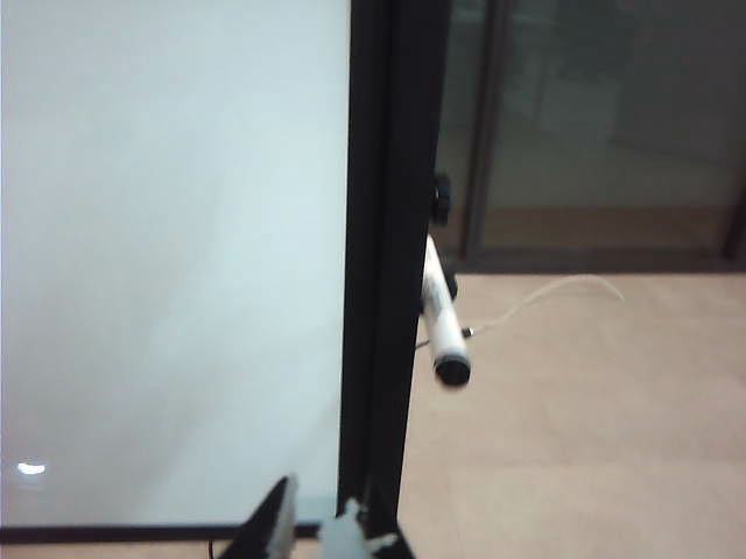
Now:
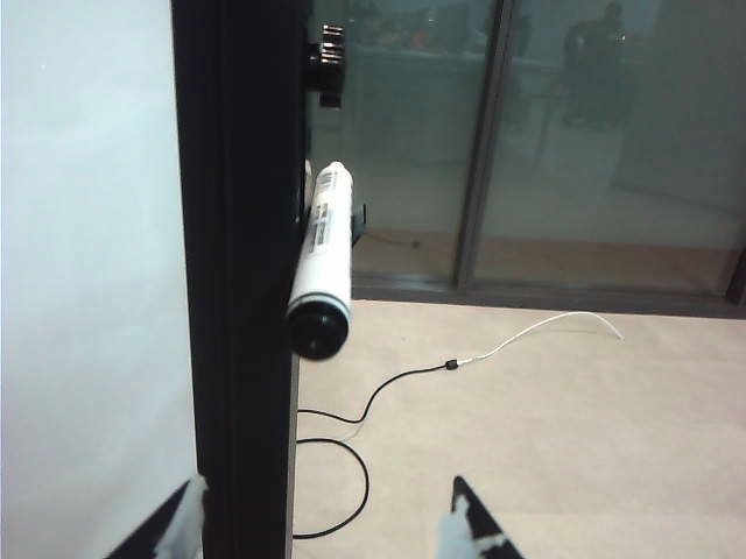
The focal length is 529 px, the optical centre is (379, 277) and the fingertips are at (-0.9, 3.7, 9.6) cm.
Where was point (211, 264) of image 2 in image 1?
[364, 322]
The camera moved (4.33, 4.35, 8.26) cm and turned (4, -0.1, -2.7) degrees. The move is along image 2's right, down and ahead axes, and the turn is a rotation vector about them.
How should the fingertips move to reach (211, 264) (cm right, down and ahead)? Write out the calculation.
Same point in image 1: (364, 322)
Lens distortion: small
Corrected for the turn = (364, 322) rotated by (-4, 0.1, 2.7) degrees = (362, 359)
Disparity in x = 362 - 211 = 151 px
Pixels from centre = 362 - 379 = -17 px
Depth = (focal length × move right - pixels from centre × move ahead) / disparity = (529 × 4.33 - (-17) × 8.26) / 151 = (2290.57 - (-140.42)) / 151 = 2430.99 / 151 = 16.1 cm
Right of the camera = (x - centre x) × depth / focal length = (211 - 379) × 16.1 / 529 = -5.1 cm
Down from the camera = (y - centre y) × depth / focal length = (264 - 277) × 16.1 / 529 = -0.4 cm
From the fingertips = (right, down, depth) - fingertips = (-5.1, -0.4, 16.1) - (-0.9, 3.7, 9.6) = (-4.2, -4.1, 6.5) cm
Between the fingers? no
